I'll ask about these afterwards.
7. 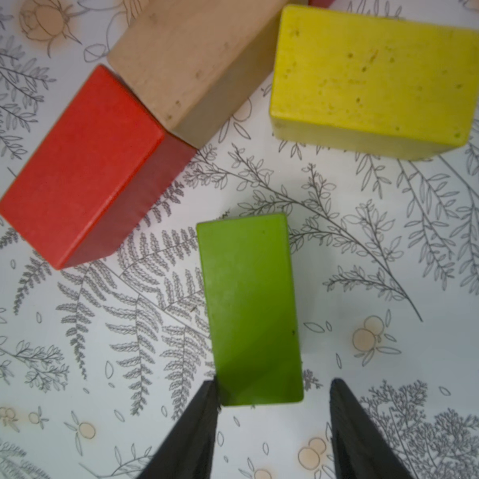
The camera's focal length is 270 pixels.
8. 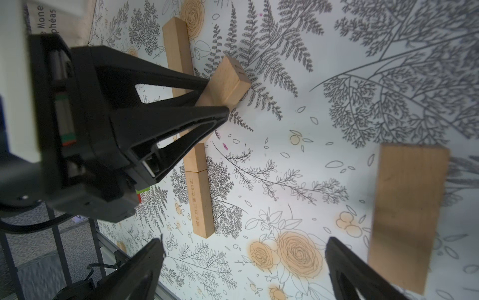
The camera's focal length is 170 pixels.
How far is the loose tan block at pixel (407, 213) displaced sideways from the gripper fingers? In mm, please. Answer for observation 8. right 88
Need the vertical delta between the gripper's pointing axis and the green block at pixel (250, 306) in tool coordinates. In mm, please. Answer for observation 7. up 30
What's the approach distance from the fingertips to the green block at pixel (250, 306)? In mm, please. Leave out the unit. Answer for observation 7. 8
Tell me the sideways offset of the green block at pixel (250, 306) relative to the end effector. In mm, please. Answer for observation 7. left 7
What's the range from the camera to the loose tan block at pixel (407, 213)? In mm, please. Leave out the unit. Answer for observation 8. 90
